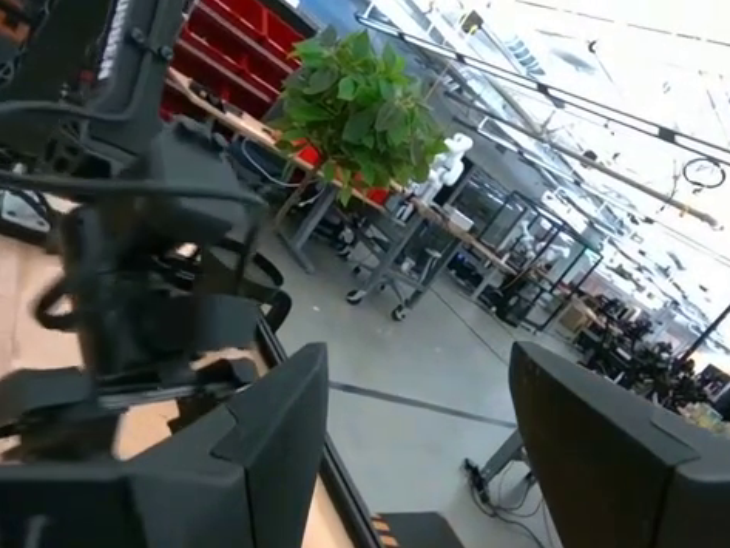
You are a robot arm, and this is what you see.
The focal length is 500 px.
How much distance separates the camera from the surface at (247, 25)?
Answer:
3.540 metres
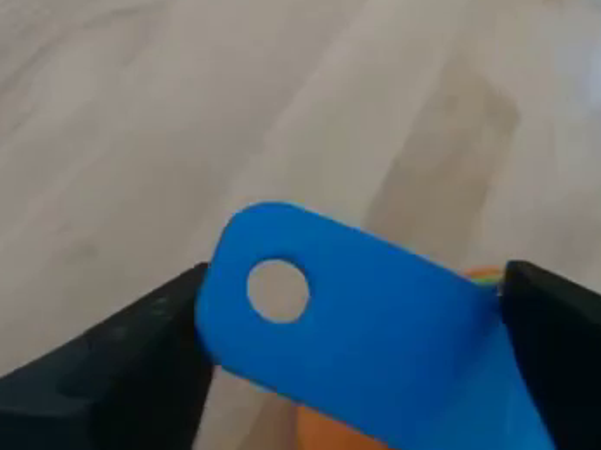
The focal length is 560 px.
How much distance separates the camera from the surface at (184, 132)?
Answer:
0.175 metres
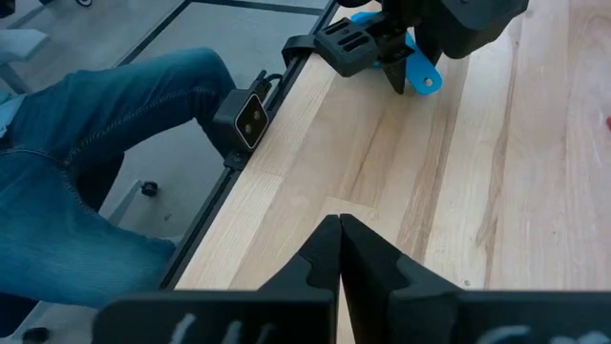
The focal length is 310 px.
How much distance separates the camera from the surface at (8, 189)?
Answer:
0.416 metres
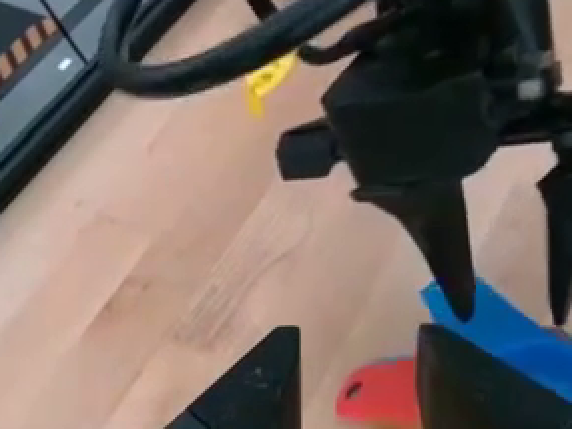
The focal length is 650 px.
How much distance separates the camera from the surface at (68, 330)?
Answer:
0.389 metres
